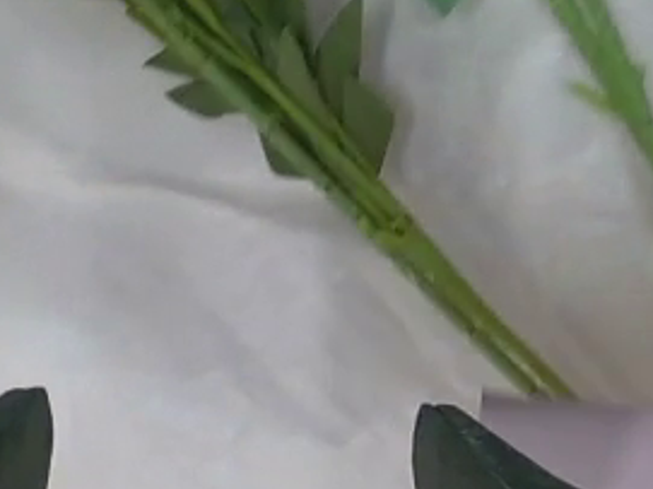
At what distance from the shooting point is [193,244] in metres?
0.296

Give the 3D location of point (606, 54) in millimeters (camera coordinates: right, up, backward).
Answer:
(72, 49, -258)

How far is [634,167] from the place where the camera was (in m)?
0.257

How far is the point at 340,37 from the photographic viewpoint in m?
0.256

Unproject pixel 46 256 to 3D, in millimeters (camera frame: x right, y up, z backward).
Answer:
(-94, -4, -313)

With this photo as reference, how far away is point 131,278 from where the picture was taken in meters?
0.303

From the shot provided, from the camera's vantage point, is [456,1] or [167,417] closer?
[456,1]

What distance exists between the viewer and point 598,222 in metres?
0.259

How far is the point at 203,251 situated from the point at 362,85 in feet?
0.247

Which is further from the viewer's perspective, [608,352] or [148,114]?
[148,114]

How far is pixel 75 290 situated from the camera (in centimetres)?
30.9

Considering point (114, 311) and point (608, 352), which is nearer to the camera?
point (608, 352)

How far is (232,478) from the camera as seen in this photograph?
0.293 metres

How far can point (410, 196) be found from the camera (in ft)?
0.901

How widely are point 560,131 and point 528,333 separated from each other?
0.181 ft

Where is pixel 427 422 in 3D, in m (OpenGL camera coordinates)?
(0.015, -0.028, -0.146)

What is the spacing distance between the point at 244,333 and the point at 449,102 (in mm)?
92

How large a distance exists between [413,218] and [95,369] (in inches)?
4.62

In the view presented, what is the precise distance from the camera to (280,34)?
0.258 metres

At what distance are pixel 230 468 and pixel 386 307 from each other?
0.073 metres

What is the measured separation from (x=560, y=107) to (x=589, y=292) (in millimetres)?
50
